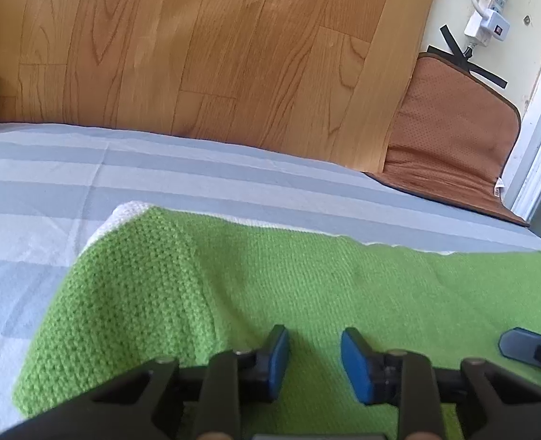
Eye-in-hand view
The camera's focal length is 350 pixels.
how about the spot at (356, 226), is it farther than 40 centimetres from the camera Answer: no
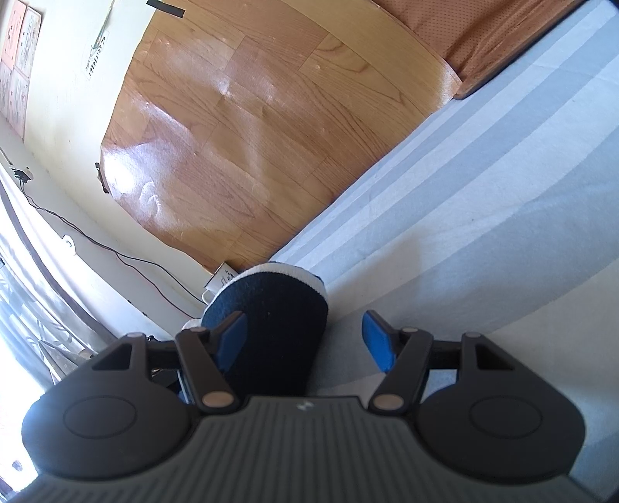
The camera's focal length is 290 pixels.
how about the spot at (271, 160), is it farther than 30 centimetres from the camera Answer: yes
